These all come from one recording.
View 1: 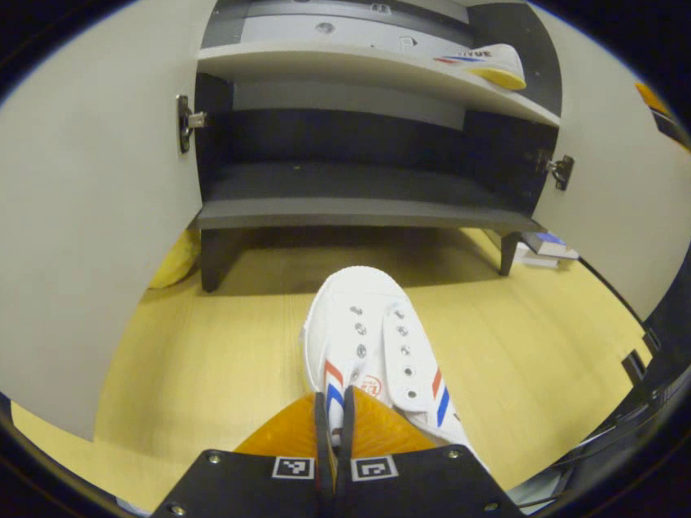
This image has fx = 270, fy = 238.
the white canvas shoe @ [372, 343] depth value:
15.3 centimetres.
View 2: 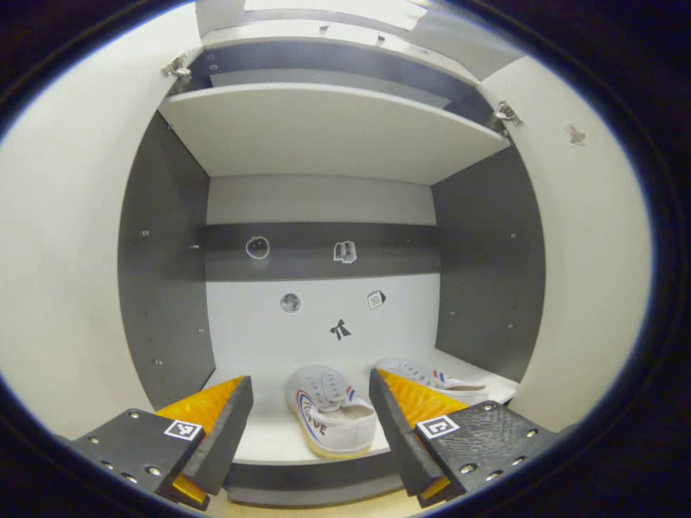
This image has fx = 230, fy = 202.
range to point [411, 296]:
53.0 centimetres.
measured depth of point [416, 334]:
53.7 centimetres.
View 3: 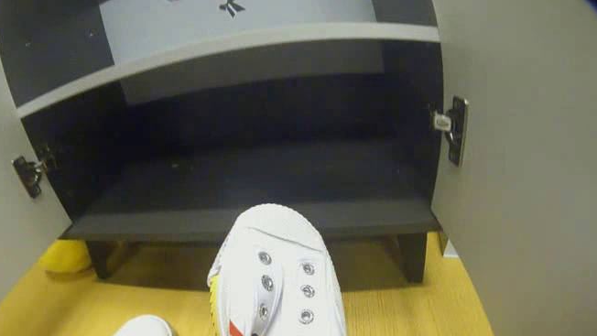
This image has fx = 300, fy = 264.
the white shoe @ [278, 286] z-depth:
14.4 centimetres.
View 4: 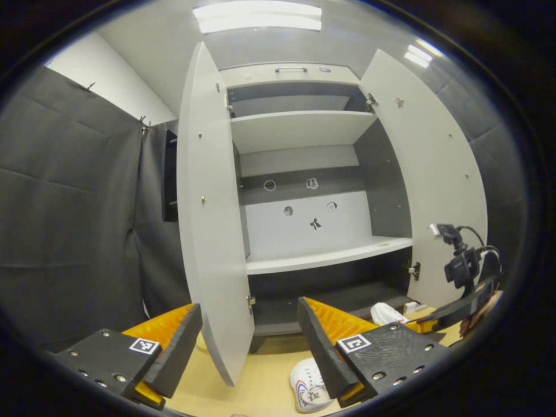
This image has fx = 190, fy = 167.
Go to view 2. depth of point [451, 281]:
50.2 centimetres.
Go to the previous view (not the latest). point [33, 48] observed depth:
25.4 centimetres.
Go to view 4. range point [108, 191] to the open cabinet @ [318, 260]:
92.4 centimetres.
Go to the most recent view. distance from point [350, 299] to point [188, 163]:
60.9 centimetres.
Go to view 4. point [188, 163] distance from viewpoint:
17.3 centimetres.
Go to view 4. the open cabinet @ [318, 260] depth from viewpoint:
40.2 centimetres.
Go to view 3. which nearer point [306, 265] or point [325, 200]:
Point [306, 265].
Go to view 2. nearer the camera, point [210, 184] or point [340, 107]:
Point [340, 107].
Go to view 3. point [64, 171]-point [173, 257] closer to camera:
Point [64, 171].
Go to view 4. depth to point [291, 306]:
52.4 centimetres.
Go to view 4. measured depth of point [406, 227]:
44.5 centimetres.
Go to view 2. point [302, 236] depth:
45.8 centimetres.
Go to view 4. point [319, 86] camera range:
50.7 centimetres.
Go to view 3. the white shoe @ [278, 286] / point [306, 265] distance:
2.3 centimetres.
